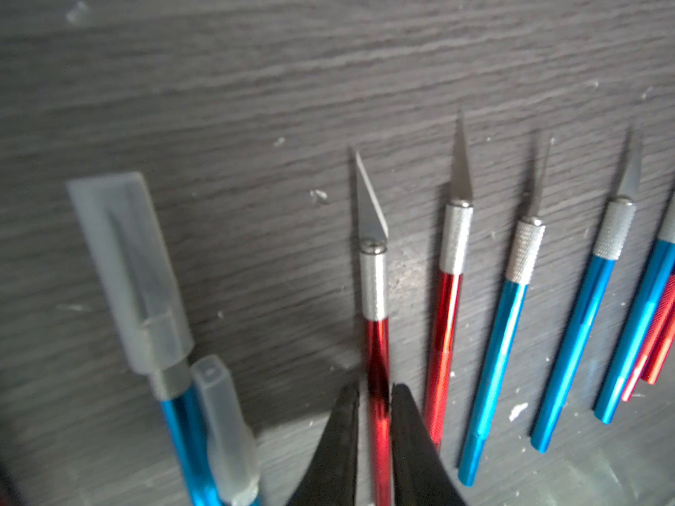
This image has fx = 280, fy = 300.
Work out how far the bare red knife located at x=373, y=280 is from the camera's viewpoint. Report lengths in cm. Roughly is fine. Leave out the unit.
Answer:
8
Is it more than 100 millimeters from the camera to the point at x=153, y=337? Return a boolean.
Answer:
false
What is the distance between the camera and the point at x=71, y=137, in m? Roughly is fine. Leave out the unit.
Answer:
0.06
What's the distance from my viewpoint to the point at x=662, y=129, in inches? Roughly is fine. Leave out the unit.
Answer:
3
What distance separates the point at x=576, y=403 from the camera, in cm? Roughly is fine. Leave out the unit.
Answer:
13
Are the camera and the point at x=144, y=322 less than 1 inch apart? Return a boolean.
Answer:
false
